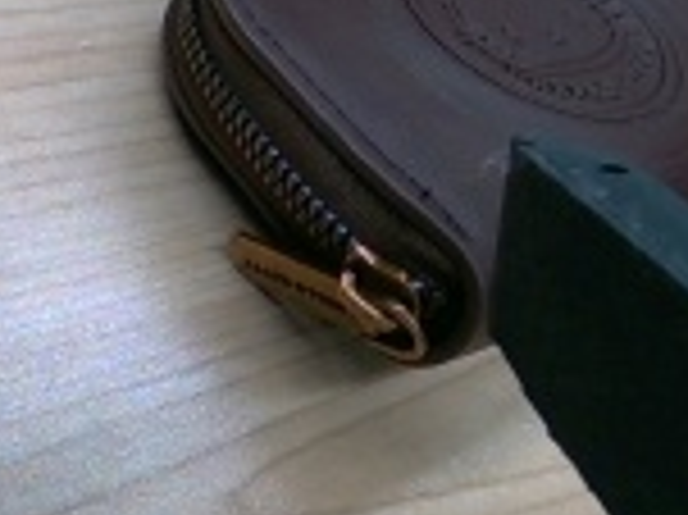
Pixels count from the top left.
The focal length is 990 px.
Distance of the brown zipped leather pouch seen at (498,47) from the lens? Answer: Roughly 15.3 cm
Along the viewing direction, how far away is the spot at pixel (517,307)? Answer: Roughly 10.1 cm
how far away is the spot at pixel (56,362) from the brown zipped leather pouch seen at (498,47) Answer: Roughly 8.0 cm
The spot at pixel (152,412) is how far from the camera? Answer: Roughly 13.0 cm
